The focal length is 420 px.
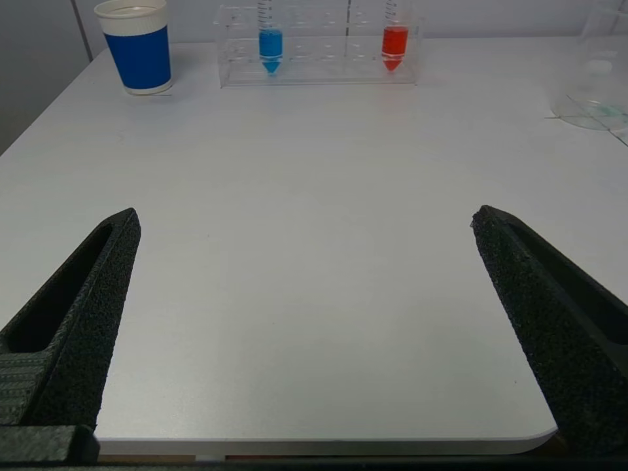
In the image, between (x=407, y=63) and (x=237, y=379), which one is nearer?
(x=237, y=379)

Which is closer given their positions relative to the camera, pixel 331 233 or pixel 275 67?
pixel 331 233

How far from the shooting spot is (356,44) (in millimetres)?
586

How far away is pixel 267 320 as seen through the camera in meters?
0.263

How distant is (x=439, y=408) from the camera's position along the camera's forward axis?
225 millimetres

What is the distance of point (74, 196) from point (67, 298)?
313mm

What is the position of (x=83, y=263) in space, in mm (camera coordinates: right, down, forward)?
(-52, 6, 91)

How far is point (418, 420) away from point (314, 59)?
45.8 cm

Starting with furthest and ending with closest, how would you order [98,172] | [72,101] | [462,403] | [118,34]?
[72,101] > [118,34] > [98,172] > [462,403]

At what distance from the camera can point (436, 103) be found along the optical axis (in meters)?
0.491

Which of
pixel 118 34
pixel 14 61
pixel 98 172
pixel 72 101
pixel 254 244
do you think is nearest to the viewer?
pixel 254 244

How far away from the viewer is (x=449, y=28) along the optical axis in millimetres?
664

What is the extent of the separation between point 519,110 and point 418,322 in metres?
0.329

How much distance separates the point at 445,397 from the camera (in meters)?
0.230

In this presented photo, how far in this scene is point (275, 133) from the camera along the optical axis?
0.437m

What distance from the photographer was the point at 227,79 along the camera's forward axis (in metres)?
0.529

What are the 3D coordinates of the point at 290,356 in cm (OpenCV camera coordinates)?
(-1.4, 7.0, 24.5)

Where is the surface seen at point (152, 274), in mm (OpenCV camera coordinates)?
(-113, 27, 287)

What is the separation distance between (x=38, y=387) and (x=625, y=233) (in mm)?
384

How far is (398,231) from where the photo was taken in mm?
327

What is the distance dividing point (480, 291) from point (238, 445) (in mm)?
179

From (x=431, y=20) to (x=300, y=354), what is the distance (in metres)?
0.600

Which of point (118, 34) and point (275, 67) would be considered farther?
point (275, 67)
